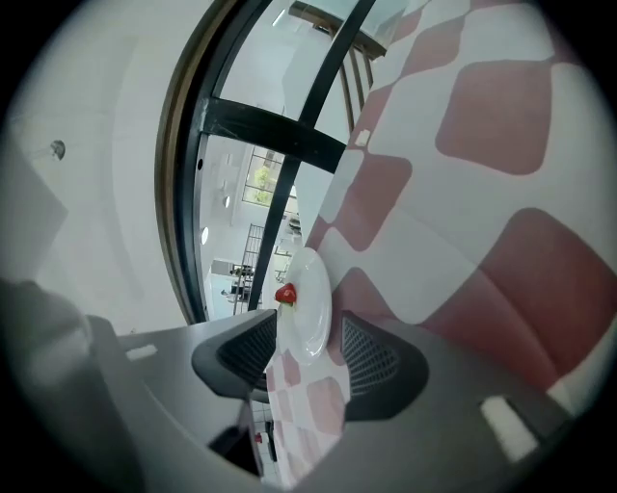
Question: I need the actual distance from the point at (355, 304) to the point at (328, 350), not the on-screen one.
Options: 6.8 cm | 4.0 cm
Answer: 6.8 cm

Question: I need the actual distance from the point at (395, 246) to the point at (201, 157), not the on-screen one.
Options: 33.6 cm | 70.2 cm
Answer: 33.6 cm

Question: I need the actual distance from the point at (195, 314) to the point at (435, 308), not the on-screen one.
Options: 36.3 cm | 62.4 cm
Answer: 62.4 cm

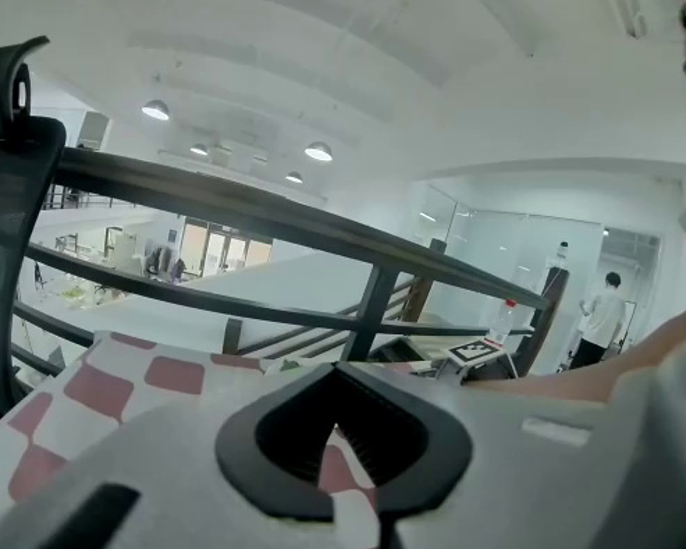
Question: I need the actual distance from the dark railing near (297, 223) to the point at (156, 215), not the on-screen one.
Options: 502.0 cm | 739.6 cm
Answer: 739.6 cm

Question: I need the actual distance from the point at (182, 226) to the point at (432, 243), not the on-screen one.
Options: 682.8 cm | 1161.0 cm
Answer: 682.8 cm

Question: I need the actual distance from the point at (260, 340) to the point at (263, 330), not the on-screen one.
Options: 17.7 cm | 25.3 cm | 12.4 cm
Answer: 12.4 cm

